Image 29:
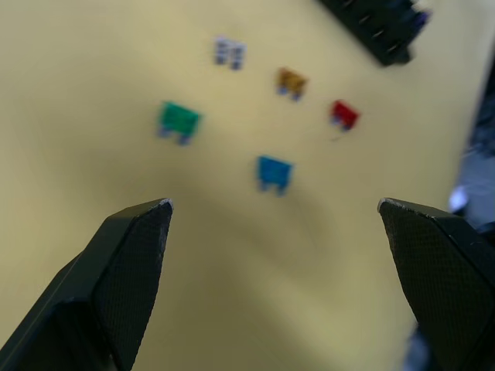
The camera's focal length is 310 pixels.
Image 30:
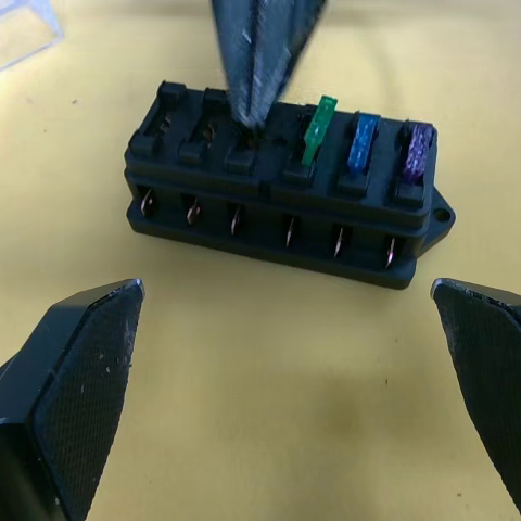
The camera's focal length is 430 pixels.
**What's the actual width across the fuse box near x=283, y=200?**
About 5.3 cm.

